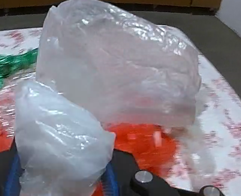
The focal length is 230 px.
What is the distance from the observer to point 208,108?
33.5cm

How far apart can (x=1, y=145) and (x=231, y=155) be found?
0.280 m

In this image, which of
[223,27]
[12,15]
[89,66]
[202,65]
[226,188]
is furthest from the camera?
[223,27]

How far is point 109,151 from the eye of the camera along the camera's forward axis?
9.7 centimetres

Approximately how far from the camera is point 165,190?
0.257 ft

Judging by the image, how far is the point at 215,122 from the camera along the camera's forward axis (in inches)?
12.48

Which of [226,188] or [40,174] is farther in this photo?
[226,188]

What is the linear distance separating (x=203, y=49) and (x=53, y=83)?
158.8 centimetres

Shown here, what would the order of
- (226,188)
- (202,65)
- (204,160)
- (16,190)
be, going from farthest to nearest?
(202,65), (204,160), (226,188), (16,190)

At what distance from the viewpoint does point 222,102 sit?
35.1 centimetres

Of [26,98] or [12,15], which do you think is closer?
[26,98]

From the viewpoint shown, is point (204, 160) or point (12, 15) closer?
point (204, 160)

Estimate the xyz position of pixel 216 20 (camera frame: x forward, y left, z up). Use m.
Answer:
(1.988, -0.958, 0.693)

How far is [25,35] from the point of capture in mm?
395

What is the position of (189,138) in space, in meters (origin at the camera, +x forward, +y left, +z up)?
(0.287, -0.090, -0.052)

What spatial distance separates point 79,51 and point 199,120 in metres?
0.250

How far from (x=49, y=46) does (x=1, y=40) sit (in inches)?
13.13

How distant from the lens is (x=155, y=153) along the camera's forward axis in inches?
8.33

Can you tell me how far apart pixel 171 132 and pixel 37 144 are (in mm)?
207

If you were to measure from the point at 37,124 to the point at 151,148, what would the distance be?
0.453ft

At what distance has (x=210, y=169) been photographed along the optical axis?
25.8 centimetres

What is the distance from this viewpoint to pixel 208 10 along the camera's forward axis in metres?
2.051

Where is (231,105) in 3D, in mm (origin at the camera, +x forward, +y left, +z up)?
(349, -183, -15)
